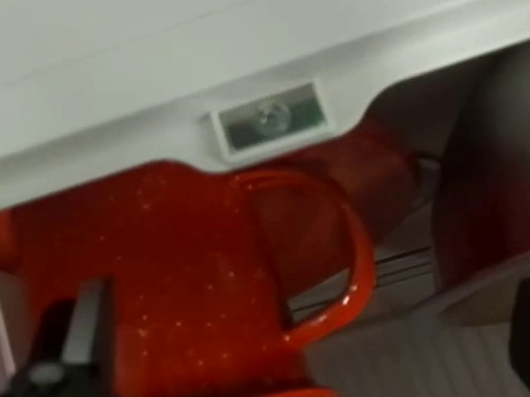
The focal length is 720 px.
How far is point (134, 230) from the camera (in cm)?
21.2
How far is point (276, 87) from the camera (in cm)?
13.6
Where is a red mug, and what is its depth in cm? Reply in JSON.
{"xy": [153, 230], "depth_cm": 21.1}
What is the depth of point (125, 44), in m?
0.140
